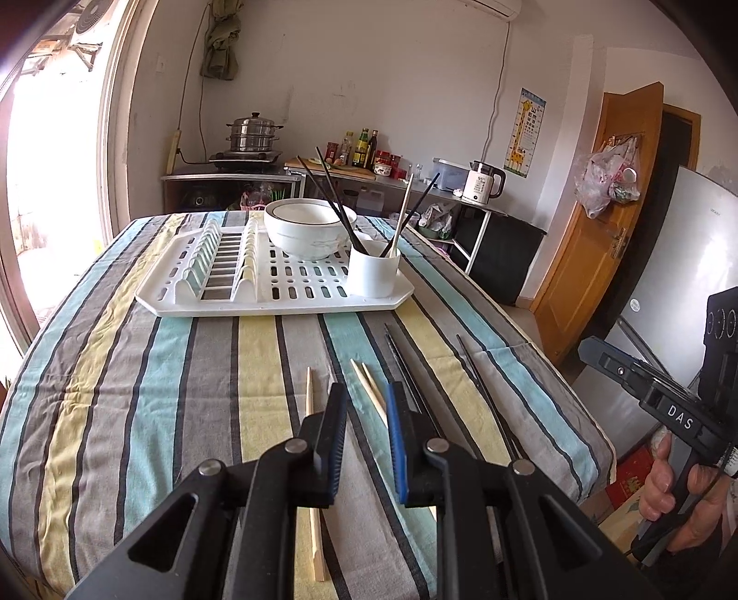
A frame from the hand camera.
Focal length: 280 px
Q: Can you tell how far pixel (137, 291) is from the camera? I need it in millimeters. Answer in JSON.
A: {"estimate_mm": 281}
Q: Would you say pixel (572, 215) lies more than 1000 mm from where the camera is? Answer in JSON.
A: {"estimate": true}
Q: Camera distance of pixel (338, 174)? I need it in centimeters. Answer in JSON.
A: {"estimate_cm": 120.5}
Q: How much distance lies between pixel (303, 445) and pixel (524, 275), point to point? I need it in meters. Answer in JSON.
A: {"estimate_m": 2.296}
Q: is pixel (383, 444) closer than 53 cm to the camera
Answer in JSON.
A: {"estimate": true}
